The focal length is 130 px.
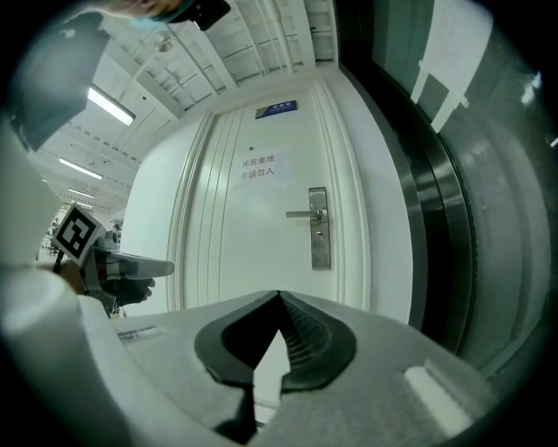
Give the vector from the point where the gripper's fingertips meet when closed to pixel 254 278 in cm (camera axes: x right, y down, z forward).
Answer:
(-10.3, 19.6, 43.4)

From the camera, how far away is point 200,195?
75.0cm

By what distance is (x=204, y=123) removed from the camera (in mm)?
890

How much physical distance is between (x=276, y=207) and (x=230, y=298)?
481 millimetres

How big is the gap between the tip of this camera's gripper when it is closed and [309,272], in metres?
0.419

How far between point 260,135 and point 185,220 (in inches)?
27.48

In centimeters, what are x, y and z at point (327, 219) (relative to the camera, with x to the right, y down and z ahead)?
(18.6, -0.9, 49.5)

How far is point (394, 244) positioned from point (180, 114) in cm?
253.6

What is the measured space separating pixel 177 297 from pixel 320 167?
1065 mm

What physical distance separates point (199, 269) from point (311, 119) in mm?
1068

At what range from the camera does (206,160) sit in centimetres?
82.0

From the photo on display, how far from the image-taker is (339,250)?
43.8cm

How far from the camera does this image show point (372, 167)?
17.87 inches

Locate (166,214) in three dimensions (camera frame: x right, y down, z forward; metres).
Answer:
(-0.795, -0.053, 0.762)

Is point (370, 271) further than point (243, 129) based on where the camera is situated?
No

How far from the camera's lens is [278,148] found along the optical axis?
65.1 cm

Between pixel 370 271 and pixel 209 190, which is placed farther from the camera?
pixel 209 190

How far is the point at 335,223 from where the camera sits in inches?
18.68

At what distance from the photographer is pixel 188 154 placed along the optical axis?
0.834 m

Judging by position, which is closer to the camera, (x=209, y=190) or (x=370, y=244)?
(x=370, y=244)

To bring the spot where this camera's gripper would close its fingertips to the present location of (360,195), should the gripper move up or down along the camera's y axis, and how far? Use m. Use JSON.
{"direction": "up", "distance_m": 0.151}

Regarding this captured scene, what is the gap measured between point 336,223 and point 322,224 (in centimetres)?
5.8

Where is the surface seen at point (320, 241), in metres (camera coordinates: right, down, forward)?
(0.156, 0.075, 0.487)

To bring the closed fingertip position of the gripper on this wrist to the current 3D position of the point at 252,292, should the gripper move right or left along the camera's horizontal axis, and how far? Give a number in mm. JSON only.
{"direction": "left", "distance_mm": 112}

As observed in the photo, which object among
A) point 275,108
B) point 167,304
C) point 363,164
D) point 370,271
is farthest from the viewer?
point 275,108

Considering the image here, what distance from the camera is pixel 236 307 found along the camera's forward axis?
0.075 m

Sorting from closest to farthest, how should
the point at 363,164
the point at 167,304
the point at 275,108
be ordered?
the point at 363,164, the point at 167,304, the point at 275,108
